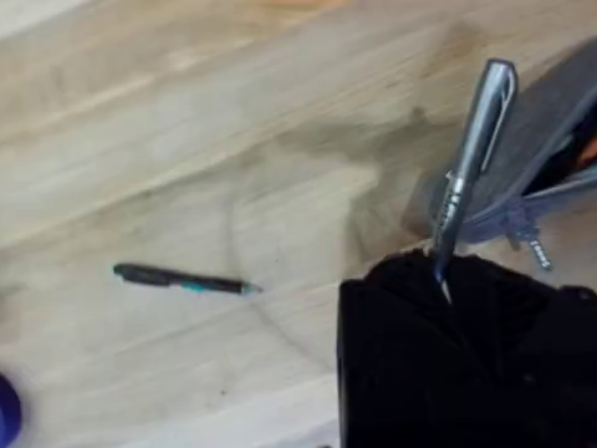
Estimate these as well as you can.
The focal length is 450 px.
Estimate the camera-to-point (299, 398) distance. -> ~449 millimeters
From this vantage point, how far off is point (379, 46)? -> ~413 millimeters
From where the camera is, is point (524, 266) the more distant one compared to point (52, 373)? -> No
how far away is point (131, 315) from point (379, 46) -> ~355 millimeters
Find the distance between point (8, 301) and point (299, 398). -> ~313 millimeters
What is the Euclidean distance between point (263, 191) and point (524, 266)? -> ~256 millimeters
